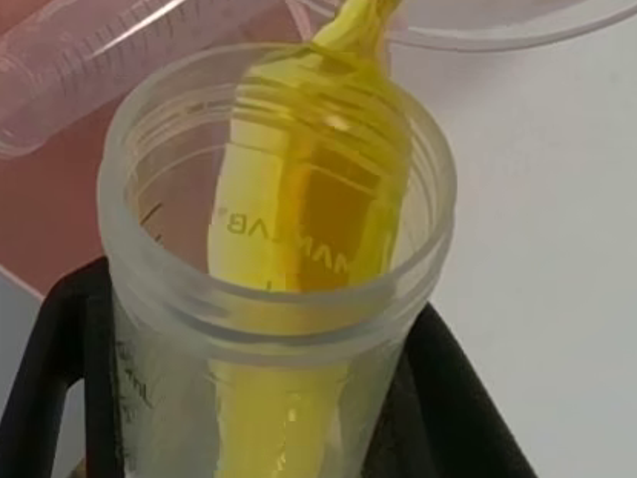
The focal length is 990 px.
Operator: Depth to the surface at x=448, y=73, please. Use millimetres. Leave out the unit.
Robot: 263
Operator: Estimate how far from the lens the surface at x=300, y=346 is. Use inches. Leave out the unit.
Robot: 4
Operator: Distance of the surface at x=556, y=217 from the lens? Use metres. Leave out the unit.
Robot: 0.27
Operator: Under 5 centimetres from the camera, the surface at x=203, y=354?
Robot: No.
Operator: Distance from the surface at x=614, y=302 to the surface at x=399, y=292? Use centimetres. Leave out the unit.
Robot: 20
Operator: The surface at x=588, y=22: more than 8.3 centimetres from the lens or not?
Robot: Yes.
